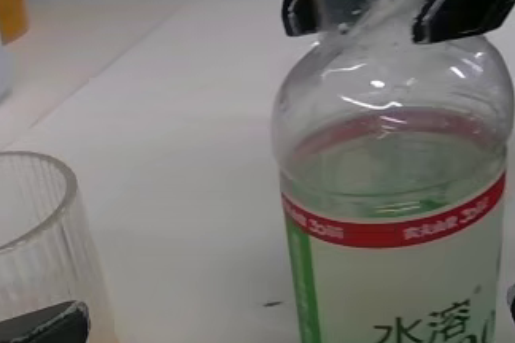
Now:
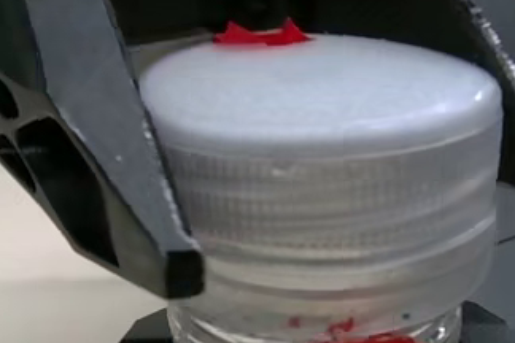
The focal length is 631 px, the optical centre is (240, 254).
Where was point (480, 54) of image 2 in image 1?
out of view
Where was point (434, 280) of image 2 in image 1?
out of view
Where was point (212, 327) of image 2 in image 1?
out of view
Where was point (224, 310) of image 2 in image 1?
out of view
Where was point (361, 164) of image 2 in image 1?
out of view
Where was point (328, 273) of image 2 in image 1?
out of view
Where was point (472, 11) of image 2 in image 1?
out of view
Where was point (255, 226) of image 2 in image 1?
out of view
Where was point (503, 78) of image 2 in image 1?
out of view
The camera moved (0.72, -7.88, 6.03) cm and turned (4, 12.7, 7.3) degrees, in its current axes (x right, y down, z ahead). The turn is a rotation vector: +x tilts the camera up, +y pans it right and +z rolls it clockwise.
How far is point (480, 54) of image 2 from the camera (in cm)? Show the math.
Match in image 1: out of view, so can't triangulate
Depth ≈ 6.7 cm
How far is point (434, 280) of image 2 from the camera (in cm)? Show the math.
Match in image 1: out of view, so can't triangulate
Depth ≈ 5.7 cm
